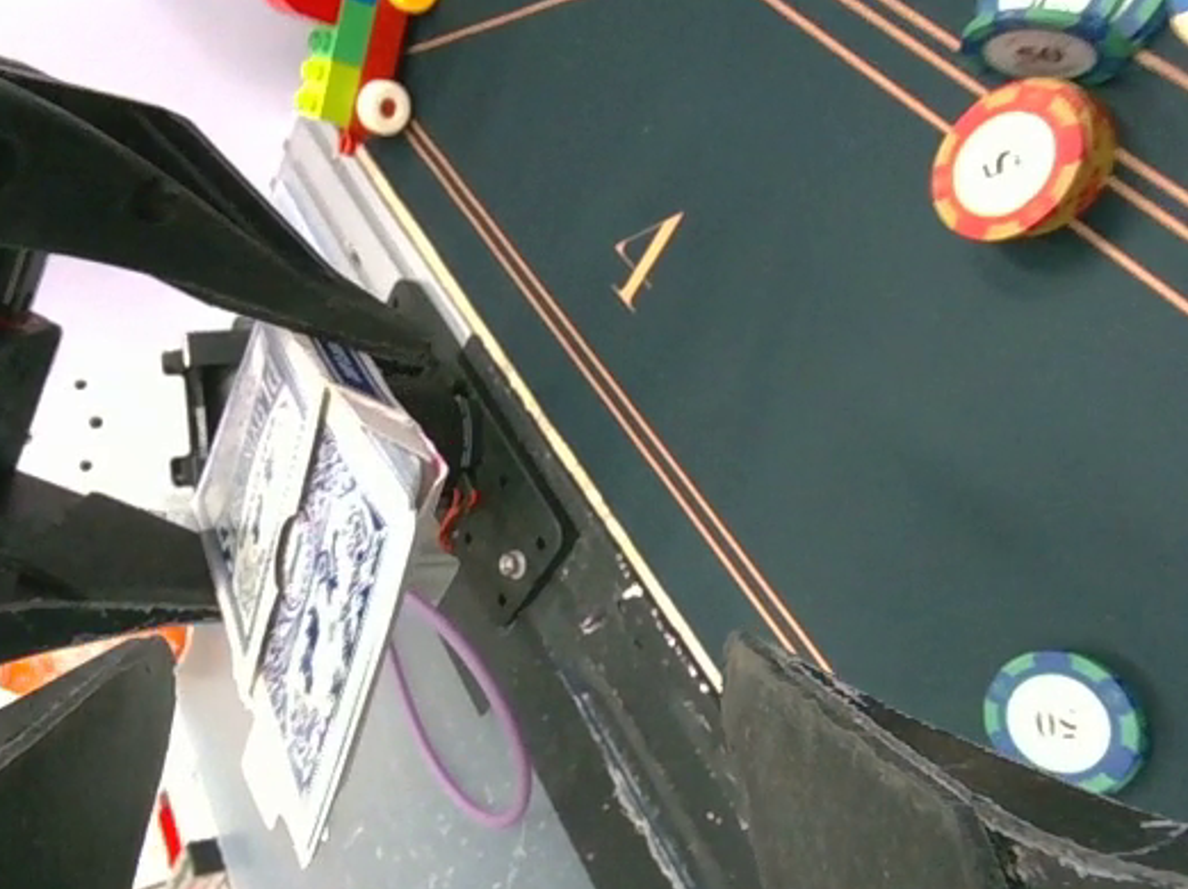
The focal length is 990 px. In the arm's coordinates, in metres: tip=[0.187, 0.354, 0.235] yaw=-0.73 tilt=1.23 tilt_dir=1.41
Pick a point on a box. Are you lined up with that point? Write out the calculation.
Box: at (320, 564)
Spot straight below the gripper: (1088, 672)
Error right in the image ≈ -0.025 m
Error up in the image ≈ 0.022 m
Image right, in the arm's axes = (cos(yaw), sin(yaw)) = (cos(-0.73), sin(-0.73)) = (0.745, -0.667)
Image up, in the arm's axes = (-sin(yaw), cos(yaw)) = (0.667, 0.745)
Move = error right * image right + error up * image up = -0.025 * (0.745, -0.667) + 0.022 * (0.667, 0.745) = (-0.004, 0.033) m
Goal = tip + move = (0.187, 0.354) + (-0.004, 0.033) = (0.183, 0.387) m
Length of the move = sqrt((-0.004)^2 + 0.033^2) = 0.033 m
Lined up (within 0.02 m)? 0.033 >= 0.02, so no
